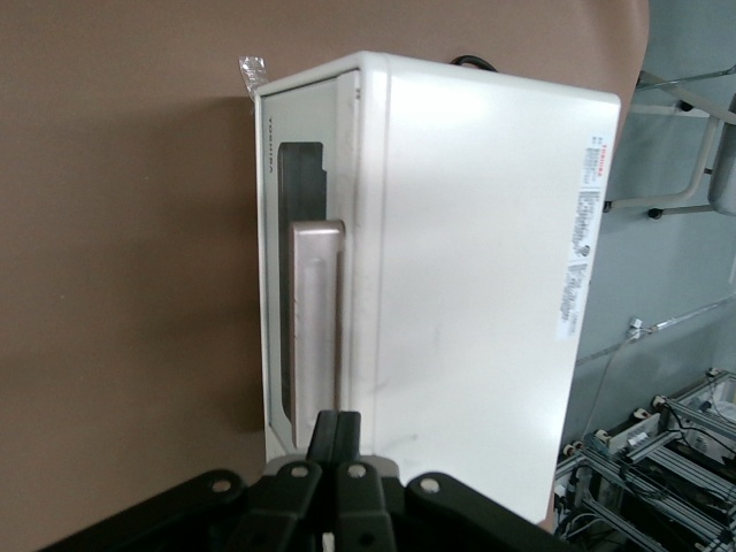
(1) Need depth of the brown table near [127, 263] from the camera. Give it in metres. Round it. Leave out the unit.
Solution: 0.36
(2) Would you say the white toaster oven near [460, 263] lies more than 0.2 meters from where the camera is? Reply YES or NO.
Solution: YES
